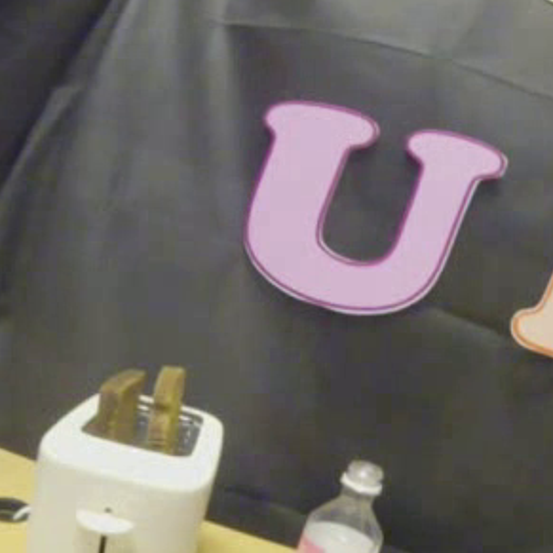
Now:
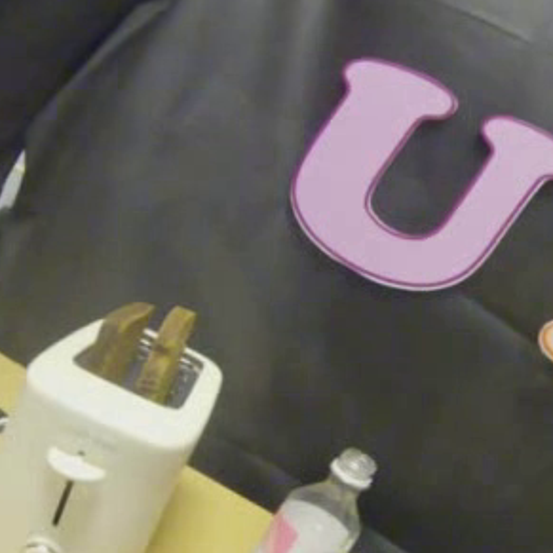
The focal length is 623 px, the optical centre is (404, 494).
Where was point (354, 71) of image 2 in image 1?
[274, 117]
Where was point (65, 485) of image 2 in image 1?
[99, 542]
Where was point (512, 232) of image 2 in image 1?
[460, 238]
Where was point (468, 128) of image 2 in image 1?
[394, 148]
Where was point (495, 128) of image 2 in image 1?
[418, 143]
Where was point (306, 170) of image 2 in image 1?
[254, 220]
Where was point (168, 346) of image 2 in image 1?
[165, 404]
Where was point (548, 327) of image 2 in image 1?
[516, 319]
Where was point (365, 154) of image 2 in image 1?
[306, 194]
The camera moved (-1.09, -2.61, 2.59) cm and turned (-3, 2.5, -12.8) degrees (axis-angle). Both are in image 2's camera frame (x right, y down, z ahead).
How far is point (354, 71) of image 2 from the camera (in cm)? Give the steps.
Same point in image 1: (274, 117)
Lens distortion: too large to triangulate
Depth by eye ≈ 62.8 cm
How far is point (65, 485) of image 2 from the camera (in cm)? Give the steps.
Same point in image 1: (99, 542)
Lens distortion: too large to triangulate
Depth by eye ≈ 35.8 cm
